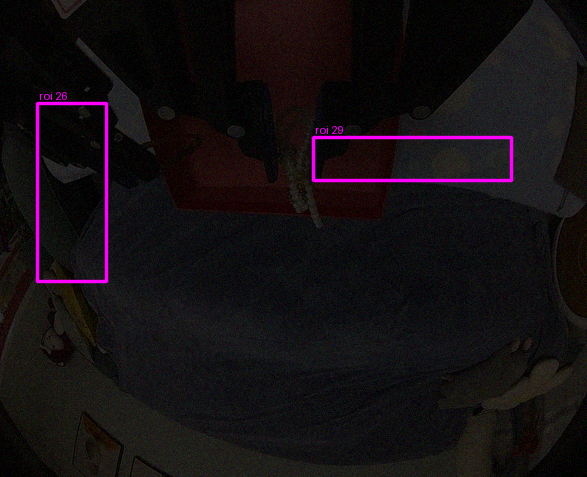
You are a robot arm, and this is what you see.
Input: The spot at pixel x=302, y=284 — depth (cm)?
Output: about 58.8 cm
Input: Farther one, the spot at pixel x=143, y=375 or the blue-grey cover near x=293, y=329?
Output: the spot at pixel x=143, y=375
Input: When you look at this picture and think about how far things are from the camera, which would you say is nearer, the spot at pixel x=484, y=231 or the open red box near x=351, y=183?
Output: the open red box near x=351, y=183
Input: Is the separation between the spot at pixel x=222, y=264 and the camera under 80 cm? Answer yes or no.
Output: yes
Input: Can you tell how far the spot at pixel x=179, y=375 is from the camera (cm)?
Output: about 82.6 cm
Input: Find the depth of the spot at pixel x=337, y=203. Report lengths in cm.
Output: about 24.0 cm
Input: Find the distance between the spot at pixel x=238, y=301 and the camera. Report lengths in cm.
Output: about 58.1 cm
